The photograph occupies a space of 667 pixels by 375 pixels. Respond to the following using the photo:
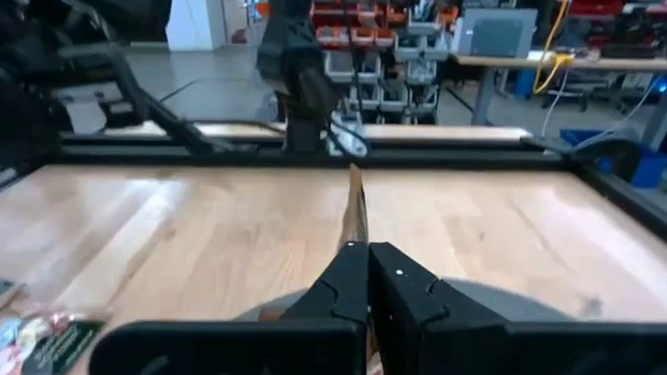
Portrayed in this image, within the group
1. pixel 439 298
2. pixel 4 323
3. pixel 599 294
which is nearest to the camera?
pixel 439 298

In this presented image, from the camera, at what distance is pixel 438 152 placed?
0.49m

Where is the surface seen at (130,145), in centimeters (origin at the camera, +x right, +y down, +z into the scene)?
(-29.4, -6.1, 50.0)

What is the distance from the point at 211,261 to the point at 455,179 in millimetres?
313

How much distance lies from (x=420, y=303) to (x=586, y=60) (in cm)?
230.1

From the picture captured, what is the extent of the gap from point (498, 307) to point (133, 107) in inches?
11.83

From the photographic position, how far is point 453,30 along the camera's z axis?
187.2 cm

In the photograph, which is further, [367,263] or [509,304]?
[509,304]

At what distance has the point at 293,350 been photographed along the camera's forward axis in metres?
0.04

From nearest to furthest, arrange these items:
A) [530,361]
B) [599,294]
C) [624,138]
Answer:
[530,361] < [599,294] < [624,138]

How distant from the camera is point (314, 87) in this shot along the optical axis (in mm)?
420

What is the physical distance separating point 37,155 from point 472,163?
45.6 cm

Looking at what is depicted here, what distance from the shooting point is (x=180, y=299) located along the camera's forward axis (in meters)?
0.27

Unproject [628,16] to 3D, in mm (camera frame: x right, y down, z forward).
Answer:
(1686, -976, 1983)

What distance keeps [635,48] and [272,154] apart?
97.78 inches

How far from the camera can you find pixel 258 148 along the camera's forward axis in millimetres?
491

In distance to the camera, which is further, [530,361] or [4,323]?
[4,323]

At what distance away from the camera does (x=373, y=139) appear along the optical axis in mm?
518

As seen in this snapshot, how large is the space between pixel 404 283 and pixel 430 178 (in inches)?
15.64

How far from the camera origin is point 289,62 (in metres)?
0.40

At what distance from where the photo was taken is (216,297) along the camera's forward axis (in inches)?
10.71

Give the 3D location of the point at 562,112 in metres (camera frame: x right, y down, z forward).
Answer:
(2.182, -0.717, 3.304)
